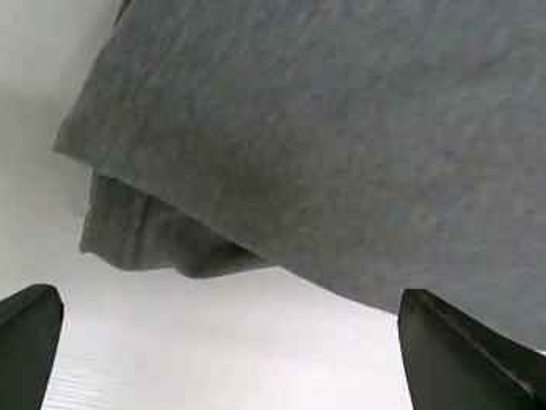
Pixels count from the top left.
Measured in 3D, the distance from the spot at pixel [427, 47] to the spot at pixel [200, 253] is 10.8 cm.
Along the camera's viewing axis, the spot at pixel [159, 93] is 19.7 cm out.
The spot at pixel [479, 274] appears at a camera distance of 25.6 cm.
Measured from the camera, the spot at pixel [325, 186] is 22.4 cm away.
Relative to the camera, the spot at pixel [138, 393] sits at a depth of 29.0 cm.
